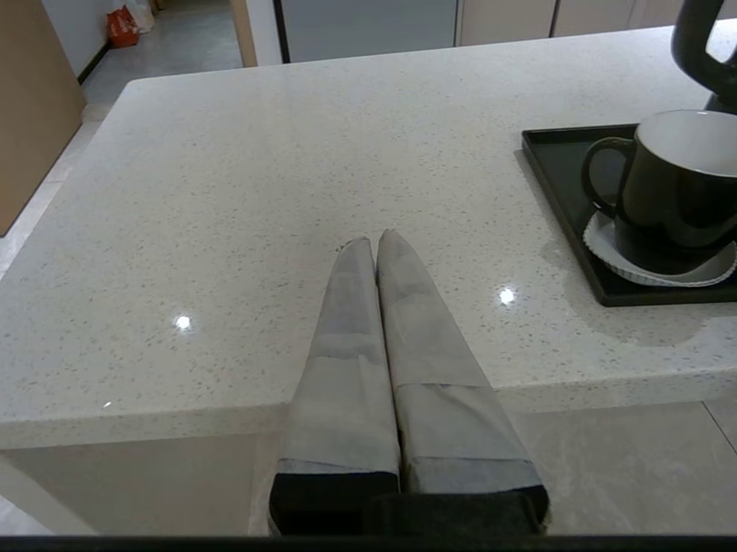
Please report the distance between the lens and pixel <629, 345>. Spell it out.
thirty-seven centimetres
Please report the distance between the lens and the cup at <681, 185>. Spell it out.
thirty-five centimetres
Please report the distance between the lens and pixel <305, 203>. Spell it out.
fifty-two centimetres
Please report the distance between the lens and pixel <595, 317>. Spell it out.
thirty-nine centimetres
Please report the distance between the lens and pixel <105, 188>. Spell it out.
fifty-six centimetres
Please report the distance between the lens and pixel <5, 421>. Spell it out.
thirty-four centimetres
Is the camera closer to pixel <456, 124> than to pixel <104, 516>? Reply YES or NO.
NO
